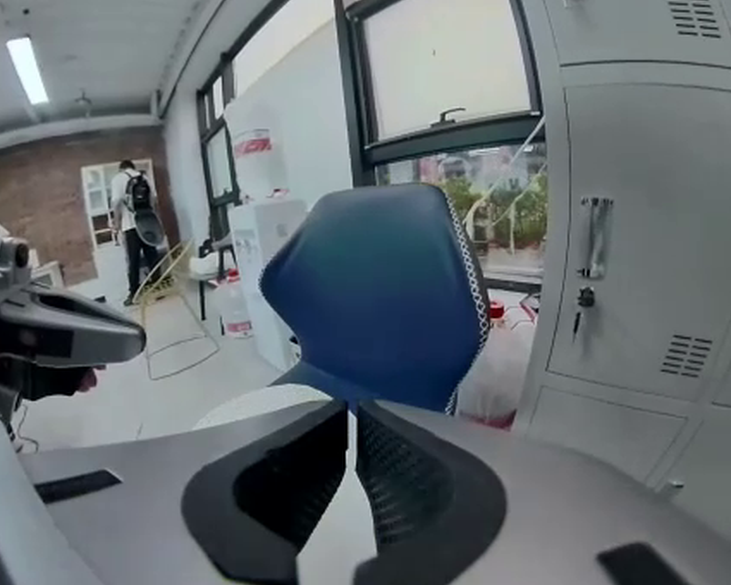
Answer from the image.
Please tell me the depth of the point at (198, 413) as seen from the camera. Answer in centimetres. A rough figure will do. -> 104 cm
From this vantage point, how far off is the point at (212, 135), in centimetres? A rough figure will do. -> 247 cm
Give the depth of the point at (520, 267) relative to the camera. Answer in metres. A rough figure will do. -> 1.14 m
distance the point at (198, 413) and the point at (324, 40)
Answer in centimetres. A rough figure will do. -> 227 cm
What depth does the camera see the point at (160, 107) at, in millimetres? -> 2619 mm
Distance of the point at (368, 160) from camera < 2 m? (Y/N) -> Y
